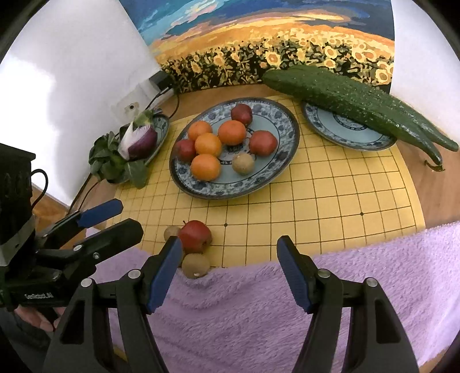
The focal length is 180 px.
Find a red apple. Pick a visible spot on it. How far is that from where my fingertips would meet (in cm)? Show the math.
Where the fingertips would meet: pixel (231, 240), depth: about 12.9 cm
Red apple: pixel (195, 236), depth: about 15.7 cm
Forward = object depth - fingertip depth = 15.7 - 12.9 = 2.8 cm
Right of the fingertips: about -3.3 cm
Down from the fingertips: about 0.4 cm
Distance = sqrt(forward^2 + right^2 + down^2) = sqrt(2.8^2 + (-3.3)^2 + 0.4^2) = 4.3 cm
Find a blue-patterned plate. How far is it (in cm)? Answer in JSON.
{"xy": [270, 115], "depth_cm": 22.6}
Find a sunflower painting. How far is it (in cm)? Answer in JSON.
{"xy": [208, 43], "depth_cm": 24.7}
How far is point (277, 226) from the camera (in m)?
0.16
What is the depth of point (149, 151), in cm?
26.6
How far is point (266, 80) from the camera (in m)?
0.22
